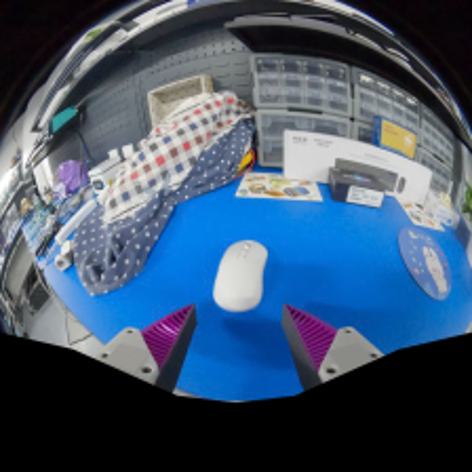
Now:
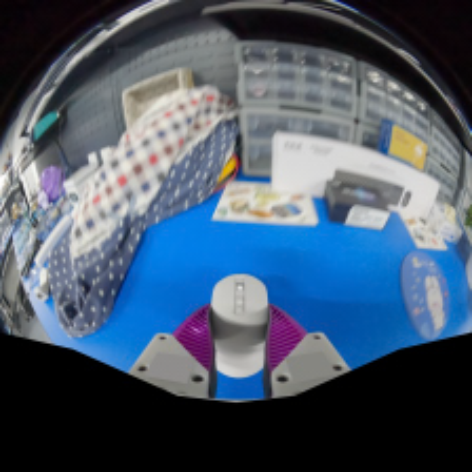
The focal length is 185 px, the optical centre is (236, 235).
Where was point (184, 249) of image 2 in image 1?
[212, 217]
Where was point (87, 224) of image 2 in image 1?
[123, 196]
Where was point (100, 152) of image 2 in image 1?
[121, 149]
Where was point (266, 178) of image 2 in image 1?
[278, 169]
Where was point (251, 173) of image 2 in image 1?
[266, 165]
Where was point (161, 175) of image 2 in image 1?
[192, 160]
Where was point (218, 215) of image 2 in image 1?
[239, 194]
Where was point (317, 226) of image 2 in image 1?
[322, 204]
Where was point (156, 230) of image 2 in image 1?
[186, 205]
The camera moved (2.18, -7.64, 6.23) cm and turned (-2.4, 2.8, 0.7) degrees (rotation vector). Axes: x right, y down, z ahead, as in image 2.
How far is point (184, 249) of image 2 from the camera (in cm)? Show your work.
Match in image 1: (212, 217)
Lens distortion: small
Without the rotation = (212, 217) rotated by (2.4, -2.8, -0.7) degrees = (202, 209)
Shift in y = 209 - 249 = -40 px
Pixels from centre = 209 - 235 = -26 px
Depth = (focal length * move down - pixels from centre * move ahead) / shift = (185 * (-7.64) - (-26) * 6.23) / (-40) = (-1413.4 - (-161.98)) / (-40) = -1251.42 / (-40) = 31.3 cm
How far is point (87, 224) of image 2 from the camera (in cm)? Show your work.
Match in image 1: (123, 196)
Lens distortion: too large to triangulate
Depth ≈ 27.3 cm
